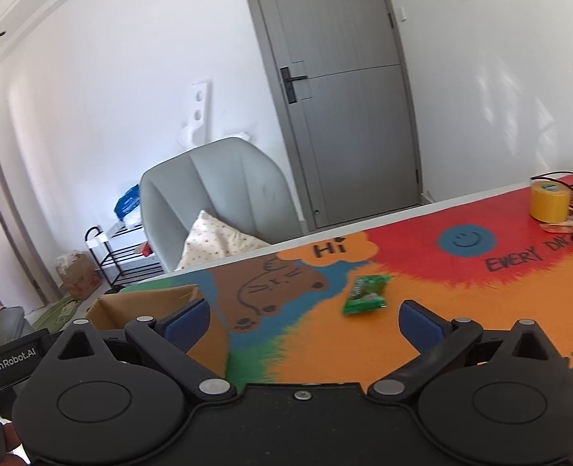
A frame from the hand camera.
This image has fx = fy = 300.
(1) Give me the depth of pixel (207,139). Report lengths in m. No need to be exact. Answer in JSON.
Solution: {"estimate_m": 1.7}
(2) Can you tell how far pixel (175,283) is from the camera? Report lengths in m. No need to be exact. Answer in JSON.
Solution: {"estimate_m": 0.5}
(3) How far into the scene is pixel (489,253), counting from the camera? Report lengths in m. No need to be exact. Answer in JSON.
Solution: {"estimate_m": 0.3}
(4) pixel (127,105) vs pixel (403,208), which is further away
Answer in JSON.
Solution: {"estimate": "pixel (403,208)"}
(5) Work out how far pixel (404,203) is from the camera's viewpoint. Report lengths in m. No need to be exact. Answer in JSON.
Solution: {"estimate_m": 2.0}
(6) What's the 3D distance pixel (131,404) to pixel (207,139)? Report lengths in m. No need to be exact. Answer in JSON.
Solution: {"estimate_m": 1.9}
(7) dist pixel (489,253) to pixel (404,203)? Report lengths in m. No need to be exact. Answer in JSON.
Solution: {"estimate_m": 1.8}
